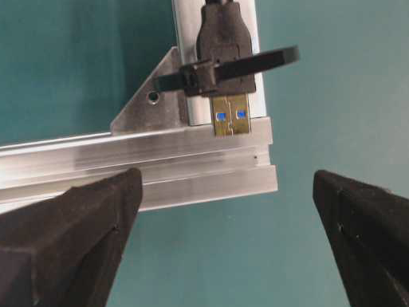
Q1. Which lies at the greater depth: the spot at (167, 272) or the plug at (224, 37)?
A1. the spot at (167, 272)

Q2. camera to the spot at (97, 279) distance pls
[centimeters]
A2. 13.2 centimeters

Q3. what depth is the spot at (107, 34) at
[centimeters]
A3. 20.9 centimeters

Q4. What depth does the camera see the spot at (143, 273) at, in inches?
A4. 8.9 inches

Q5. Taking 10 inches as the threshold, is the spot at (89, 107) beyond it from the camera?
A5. no

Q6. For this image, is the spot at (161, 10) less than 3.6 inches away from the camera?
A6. no

